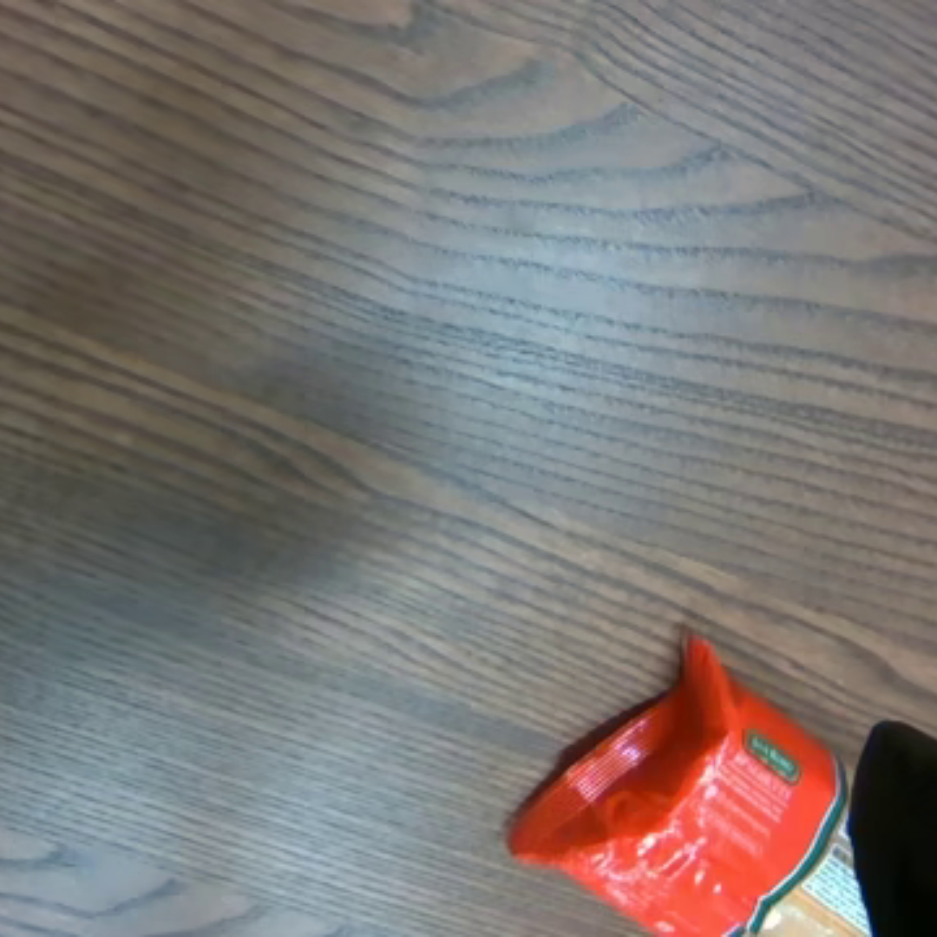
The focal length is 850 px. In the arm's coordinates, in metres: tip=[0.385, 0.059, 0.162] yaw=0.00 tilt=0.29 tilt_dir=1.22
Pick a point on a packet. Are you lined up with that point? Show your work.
Packet: pixel (691, 818)
Going straight down, the gripper lands at: (334, 478)
Gap right in the image ≈ 0.112 m
Gap up in the image ≈ -0.106 m
Image right, in the arm's axes = (cos(yaw), sin(yaw)) = (cos(0.00), sin(0.00)) = (1.000, 0.000)
Image up, in the arm's axes = (-sin(yaw), cos(yaw)) = (0.000, 1.000)
Move = gap right × image right + gap up × image up = 0.112 × (1.000, 0.000) + (-0.106) × (0.000, 1.000) = (0.112, -0.106) m
Target = tip + move = (0.385, 0.059) + (0.112, -0.106) = (0.497, -0.047) m
Length of the move = √(0.112² + (-0.106)²) = 0.154 m
Lined up (within 0.02 m)? 0.154 ≥ 0.02, so no
